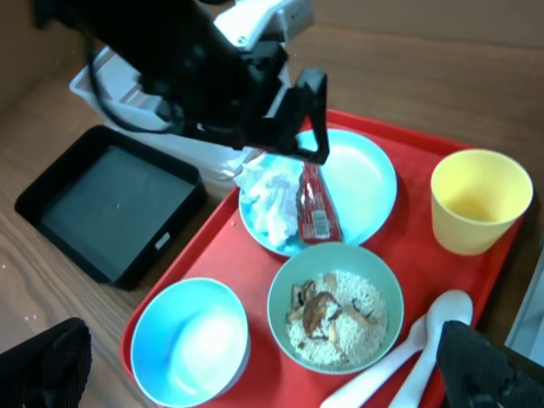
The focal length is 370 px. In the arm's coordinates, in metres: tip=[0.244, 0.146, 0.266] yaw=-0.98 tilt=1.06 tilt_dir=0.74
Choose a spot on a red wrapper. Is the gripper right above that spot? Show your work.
Red wrapper: at (319, 226)
Going straight down, the gripper lands: below the image
Error right in the image ~ -0.003 m
Error up in the image ~ 0.182 m
Image right, in the arm's axes = (cos(yaw), sin(yaw)) = (cos(-0.98), sin(-0.98)) = (0.557, -0.830)
Image up, in the arm's axes = (-sin(yaw), cos(yaw)) = (0.830, 0.557)
Move = error right * image right + error up * image up = -0.003 * (0.557, -0.830) + 0.182 * (0.830, 0.557) = (0.149, 0.104) m
New position = tip + move = (0.244, 0.146) + (0.149, 0.104) = (0.393, 0.250) m
Length of the move = sqrt(0.149**2 + 0.104**2) = 0.182 m
Lined up (within 0.02 m)? 0.182 >= 0.02, so no
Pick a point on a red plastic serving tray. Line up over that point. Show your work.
Red plastic serving tray: at (223, 255)
Going straight down, the gripper lands: below the image
Error right in the image ~ -0.123 m
Error up in the image ~ 0.176 m
Image right, in the arm's axes = (cos(yaw), sin(yaw)) = (cos(-0.98), sin(-0.98)) = (0.557, -0.830)
Image up, in the arm's axes = (-sin(yaw), cos(yaw)) = (0.830, 0.557)
Move = error right * image right + error up * image up = -0.123 * (0.557, -0.830) + 0.176 * (0.830, 0.557) = (0.078, 0.200) m
New position = tip + move = (0.244, 0.146) + (0.078, 0.200) = (0.322, 0.346) m
Length of the move = sqrt(0.078**2 + 0.200**2) = 0.215 m
Lined up to begin with (within 0.02 m)? 0.215 >= 0.02, so no
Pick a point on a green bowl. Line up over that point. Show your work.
Green bowl: at (331, 256)
Going straight down, the gripper lands: below the image
Error right in the image ~ 0.006 m
Error up in the image ~ 0.144 m
Image right, in the arm's axes = (cos(yaw), sin(yaw)) = (cos(-0.98), sin(-0.98)) = (0.557, -0.830)
Image up, in the arm's axes = (-sin(yaw), cos(yaw)) = (0.830, 0.557)
Move = error right * image right + error up * image up = 0.006 * (0.557, -0.830) + 0.144 * (0.830, 0.557) = (0.123, 0.075) m
New position = tip + move = (0.244, 0.146) + (0.123, 0.075) = (0.367, 0.221) m
Length of the move = sqrt(0.123**2 + 0.075**2) = 0.144 m
Lined up to begin with (within 0.02 m)? 0.144 >= 0.02, so no
